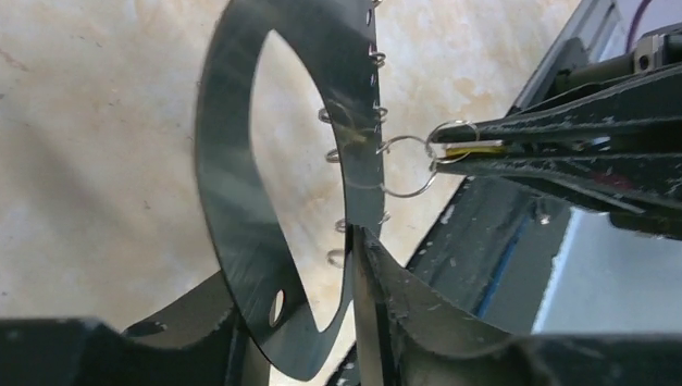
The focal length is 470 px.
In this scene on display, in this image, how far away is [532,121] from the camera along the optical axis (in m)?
0.159

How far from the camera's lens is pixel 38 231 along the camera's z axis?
13.4 centimetres

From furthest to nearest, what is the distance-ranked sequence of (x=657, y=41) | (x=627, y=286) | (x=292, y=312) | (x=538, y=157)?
1. (x=627, y=286)
2. (x=657, y=41)
3. (x=538, y=157)
4. (x=292, y=312)

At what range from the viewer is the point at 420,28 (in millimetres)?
297

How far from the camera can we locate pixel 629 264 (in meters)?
0.511

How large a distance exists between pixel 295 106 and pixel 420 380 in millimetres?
164

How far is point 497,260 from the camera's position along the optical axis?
12.59 inches

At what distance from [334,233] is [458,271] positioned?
103 mm

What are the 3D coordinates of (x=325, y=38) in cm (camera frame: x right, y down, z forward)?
(-0.4, -4.1, 12.3)

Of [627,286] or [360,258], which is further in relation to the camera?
[627,286]

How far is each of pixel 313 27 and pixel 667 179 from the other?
11.1cm

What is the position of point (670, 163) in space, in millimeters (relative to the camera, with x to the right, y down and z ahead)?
(95, -9, 140)

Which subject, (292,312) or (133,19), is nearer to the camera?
(292,312)

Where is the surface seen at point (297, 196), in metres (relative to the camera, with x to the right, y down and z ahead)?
(-0.020, 0.001, 0.208)

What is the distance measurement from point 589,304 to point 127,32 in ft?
1.358

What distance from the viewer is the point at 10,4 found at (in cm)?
13.6

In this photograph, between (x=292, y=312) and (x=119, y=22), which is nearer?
(x=292, y=312)

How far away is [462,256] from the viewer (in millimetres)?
292

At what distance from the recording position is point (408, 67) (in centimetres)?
28.2

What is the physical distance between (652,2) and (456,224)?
0.548m

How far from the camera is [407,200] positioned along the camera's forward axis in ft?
0.865

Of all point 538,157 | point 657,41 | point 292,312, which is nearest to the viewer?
point 292,312

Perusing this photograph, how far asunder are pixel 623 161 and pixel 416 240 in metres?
0.132
